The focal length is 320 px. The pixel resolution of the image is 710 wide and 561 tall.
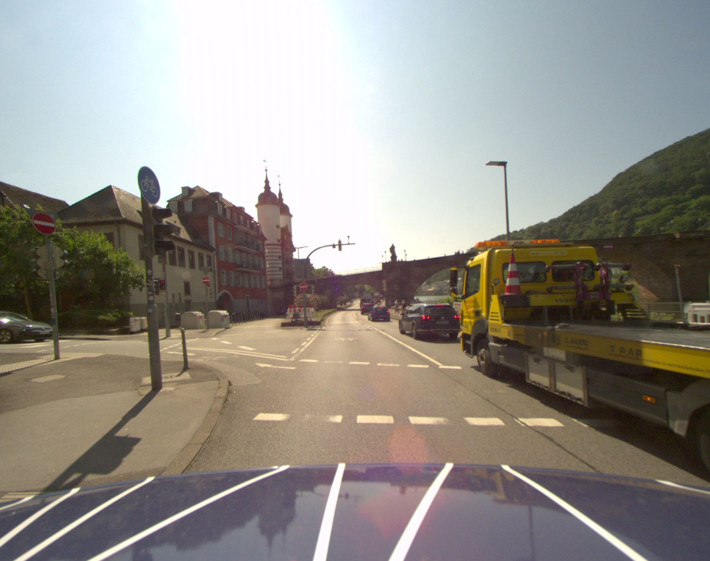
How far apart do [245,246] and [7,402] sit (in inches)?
1981

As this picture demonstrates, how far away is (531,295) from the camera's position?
526cm

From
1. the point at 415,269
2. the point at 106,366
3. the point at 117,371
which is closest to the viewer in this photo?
the point at 117,371

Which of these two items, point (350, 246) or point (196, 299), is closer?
point (350, 246)

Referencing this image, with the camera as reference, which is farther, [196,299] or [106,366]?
[196,299]

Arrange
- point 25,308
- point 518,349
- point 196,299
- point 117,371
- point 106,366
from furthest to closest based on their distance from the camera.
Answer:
point 196,299 → point 25,308 → point 106,366 → point 117,371 → point 518,349

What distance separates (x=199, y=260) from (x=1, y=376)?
3593cm

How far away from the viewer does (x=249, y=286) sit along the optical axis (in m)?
56.0

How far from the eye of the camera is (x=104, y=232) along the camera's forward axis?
90.0 feet

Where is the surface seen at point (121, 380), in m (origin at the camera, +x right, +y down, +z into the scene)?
(-4.99, 2.13, 6.44)

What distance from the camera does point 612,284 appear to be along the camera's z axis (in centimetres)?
580

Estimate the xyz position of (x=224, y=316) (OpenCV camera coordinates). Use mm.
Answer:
(-10568, 2956, 25155)

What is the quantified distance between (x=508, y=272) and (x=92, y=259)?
26124 millimetres

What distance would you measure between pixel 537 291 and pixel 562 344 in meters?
1.92

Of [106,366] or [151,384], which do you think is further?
[106,366]

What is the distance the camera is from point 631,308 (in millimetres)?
5168

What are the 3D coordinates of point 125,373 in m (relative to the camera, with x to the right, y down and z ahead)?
(-5.46, 2.20, 7.17)

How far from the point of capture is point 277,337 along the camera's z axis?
55.5ft

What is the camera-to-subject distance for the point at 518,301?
5.30m

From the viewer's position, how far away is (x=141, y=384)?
605cm

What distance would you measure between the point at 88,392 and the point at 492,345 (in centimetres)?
783

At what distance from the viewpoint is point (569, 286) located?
5800mm

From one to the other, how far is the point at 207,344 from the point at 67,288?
15.6 meters
